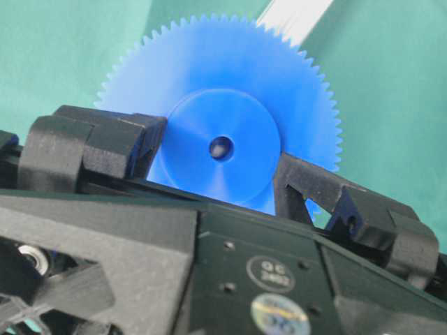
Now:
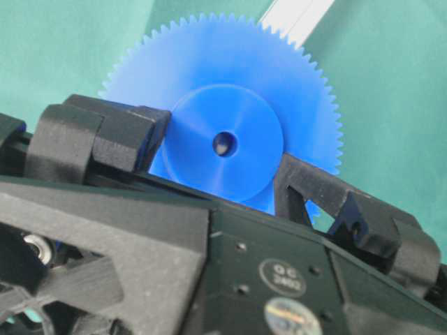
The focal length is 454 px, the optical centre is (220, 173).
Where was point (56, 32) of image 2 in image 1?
[53, 43]
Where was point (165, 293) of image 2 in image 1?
moved
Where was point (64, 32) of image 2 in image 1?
[61, 43]
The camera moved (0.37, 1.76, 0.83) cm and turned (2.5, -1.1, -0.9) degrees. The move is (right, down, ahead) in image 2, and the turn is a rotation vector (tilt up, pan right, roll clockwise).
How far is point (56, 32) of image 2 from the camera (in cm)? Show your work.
Same point in image 1: (53, 43)
Lens distortion: small
Without the rotation = (53, 43) rotated by (-2.5, 1.1, 0.9) degrees = (67, 63)
Shift in y = 63 - 32 = 31 px
Pixels from centre = 63 - 173 = -110 px
Depth = (focal length · move down - pixels from centre · move ahead) / shift = (454 · 1.76 - (-110) · 0.83) / 31 = (799.04 - (-91.3)) / 31 = 890.34 / 31 = 28.7 cm
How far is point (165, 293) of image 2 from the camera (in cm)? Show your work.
Same point in image 1: it moved, so can't triangulate
Depth ≈ 8.8 cm
